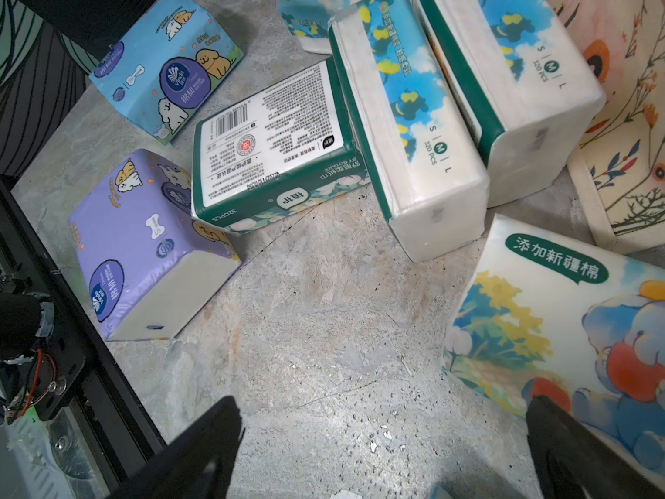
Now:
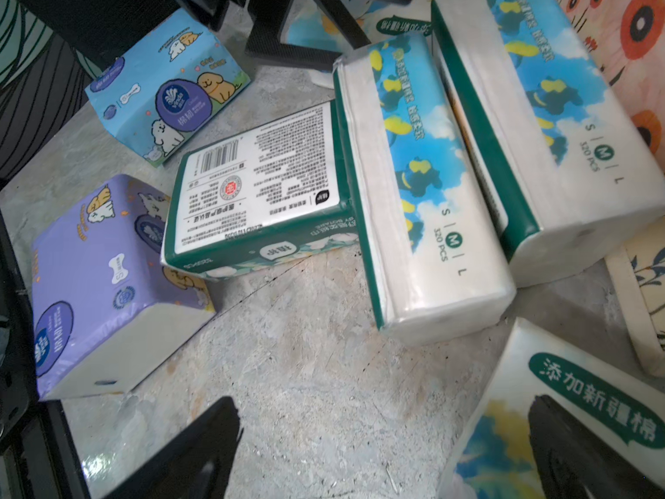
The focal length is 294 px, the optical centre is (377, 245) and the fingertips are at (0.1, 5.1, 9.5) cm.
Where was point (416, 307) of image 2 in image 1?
[415, 201]
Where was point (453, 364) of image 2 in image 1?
[450, 273]
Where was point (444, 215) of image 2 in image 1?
[431, 131]
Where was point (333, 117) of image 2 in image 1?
[330, 71]
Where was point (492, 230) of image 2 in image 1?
[469, 138]
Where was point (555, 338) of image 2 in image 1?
[525, 224]
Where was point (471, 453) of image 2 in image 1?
[465, 310]
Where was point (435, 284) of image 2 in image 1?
[428, 182]
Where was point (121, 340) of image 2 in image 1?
[167, 285]
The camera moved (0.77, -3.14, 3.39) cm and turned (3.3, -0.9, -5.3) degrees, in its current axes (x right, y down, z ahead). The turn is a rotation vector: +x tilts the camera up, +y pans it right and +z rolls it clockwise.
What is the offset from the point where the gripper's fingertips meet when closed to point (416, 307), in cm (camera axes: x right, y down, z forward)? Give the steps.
Match in image 1: (415, 201)
Lens distortion: small, but non-square pixels can throw off triangulation
Estimated depth: about 11.0 cm
Right of the camera: about 1.5 cm
Down from the camera: about 2.1 cm
Offset = (right, down, depth) - fingertips = (1.5, 2.1, 11.0) - (0.1, 5.1, 9.5) = (1.4, -3.0, 1.5) cm
Between the fingers? no
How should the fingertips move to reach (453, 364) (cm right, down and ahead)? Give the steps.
Match in image 1: (450, 273)
Lens distortion: small, but non-square pixels can throw off triangulation
Estimated depth: about 18.0 cm
Right of the camera: about 4.7 cm
Down from the camera: about 6.8 cm
Offset = (right, down, depth) - fingertips = (4.7, 6.8, 18.0) - (0.1, 5.1, 9.5) = (4.6, 1.7, 8.5) cm
Between the fingers? no
